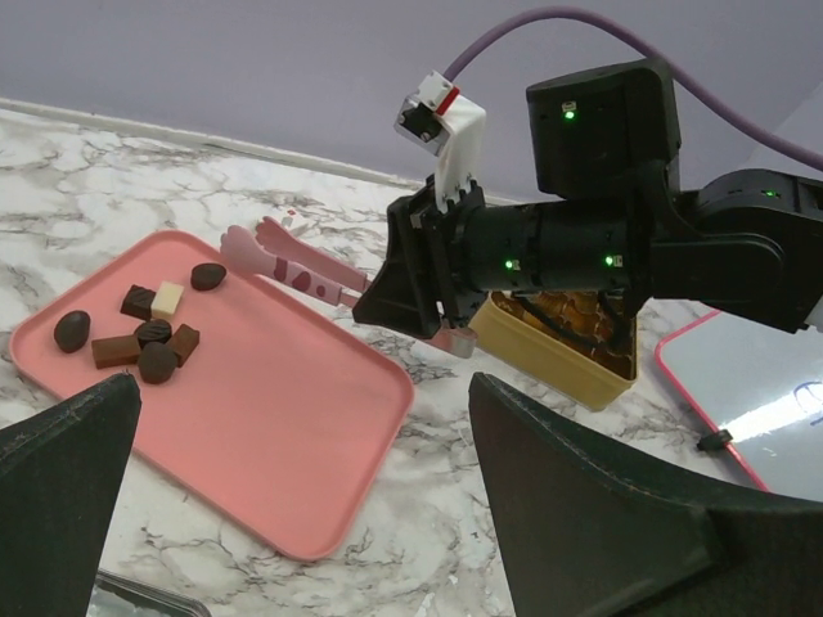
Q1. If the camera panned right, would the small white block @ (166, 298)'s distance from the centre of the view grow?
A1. Yes

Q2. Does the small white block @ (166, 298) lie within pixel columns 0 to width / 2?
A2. Yes

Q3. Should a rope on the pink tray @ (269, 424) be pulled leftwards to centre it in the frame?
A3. No

